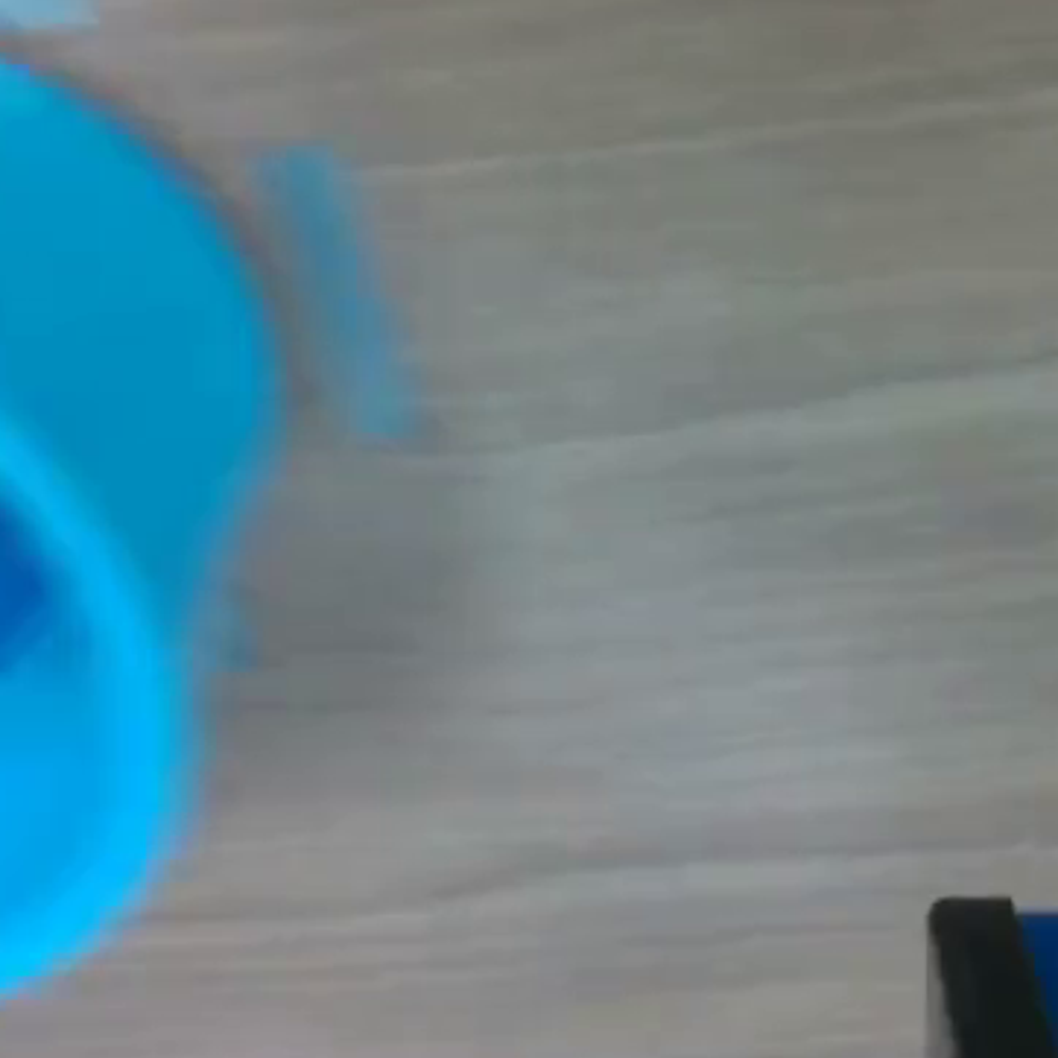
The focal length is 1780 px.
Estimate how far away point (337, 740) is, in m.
0.274
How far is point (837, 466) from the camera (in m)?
0.249
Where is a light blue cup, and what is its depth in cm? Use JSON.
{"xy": [71, 349], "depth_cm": 18.3}
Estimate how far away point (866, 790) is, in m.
0.277
